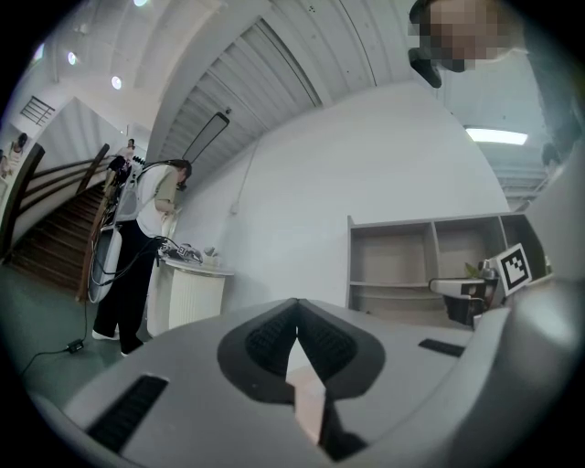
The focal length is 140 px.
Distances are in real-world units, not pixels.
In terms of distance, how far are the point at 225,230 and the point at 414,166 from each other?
155.4cm

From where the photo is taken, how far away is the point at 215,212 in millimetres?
1598

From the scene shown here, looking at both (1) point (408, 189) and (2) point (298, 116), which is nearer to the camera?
(1) point (408, 189)

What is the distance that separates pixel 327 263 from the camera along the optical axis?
662 mm

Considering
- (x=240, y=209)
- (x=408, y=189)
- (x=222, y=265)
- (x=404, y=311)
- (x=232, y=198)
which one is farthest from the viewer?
(x=232, y=198)

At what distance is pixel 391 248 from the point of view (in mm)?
517

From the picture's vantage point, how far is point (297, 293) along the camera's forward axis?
2.266 feet

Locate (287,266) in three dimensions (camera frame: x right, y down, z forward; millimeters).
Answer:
(-35, 197, 781)

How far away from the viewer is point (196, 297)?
566 mm

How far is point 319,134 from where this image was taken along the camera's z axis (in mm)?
1027

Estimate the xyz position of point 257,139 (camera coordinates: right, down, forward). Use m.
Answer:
(-0.514, -1.324, 1.709)

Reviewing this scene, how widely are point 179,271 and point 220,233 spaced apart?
82.6 centimetres

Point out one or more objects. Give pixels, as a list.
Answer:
- shelf (430, 265)

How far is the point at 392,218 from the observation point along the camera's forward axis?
1.835ft

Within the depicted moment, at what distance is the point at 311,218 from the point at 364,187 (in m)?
0.342

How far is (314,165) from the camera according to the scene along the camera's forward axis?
0.929 metres

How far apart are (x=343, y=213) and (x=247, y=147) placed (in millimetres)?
1856

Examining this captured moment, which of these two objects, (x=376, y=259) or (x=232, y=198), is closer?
(x=376, y=259)
